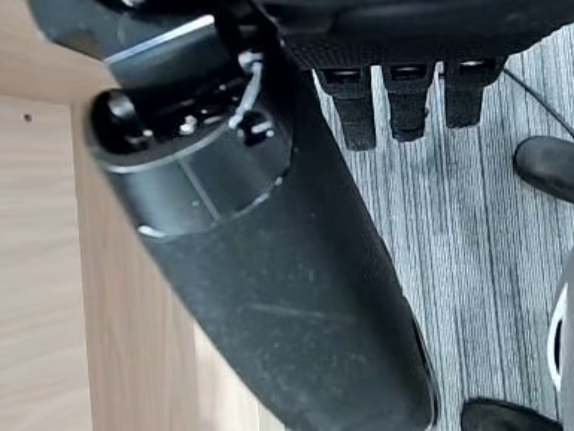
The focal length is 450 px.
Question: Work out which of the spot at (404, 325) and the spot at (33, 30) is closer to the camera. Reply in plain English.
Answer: the spot at (404, 325)

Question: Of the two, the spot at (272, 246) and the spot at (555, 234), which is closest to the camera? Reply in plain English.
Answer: The spot at (272, 246) is closest.

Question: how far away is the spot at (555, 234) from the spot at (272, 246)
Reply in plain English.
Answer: It's about 23.1in.

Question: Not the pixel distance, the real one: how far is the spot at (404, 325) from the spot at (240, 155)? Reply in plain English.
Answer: I get 2.0in.

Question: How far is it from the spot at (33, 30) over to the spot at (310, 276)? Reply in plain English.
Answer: 19.8in

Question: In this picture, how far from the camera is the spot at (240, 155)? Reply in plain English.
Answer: That's 2.4in.

